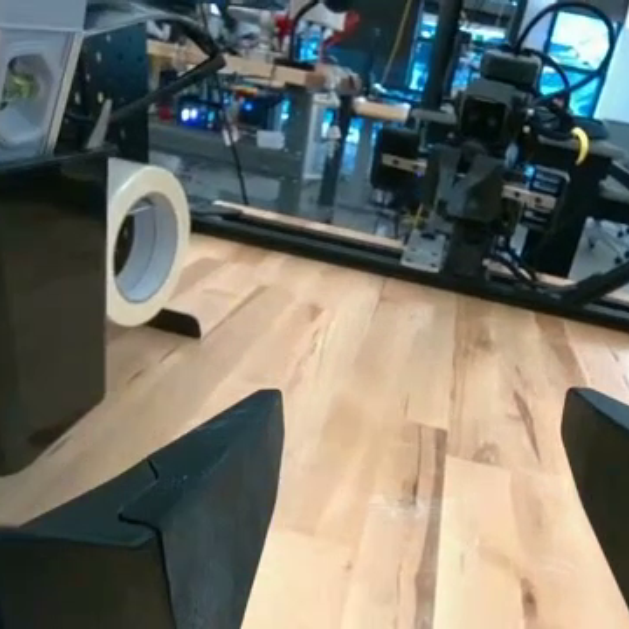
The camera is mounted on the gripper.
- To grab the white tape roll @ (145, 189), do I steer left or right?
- Left
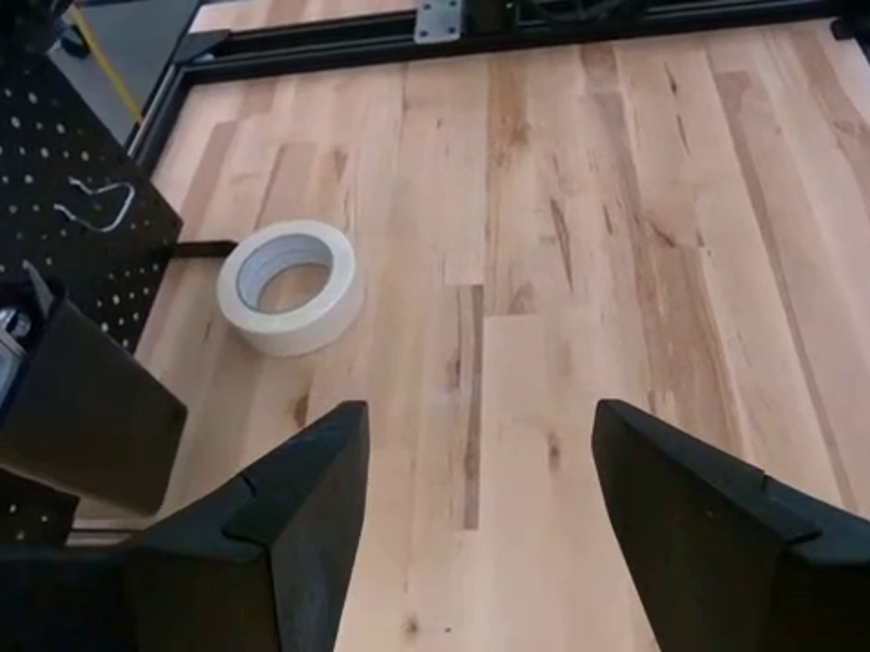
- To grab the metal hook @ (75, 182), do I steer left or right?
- Left
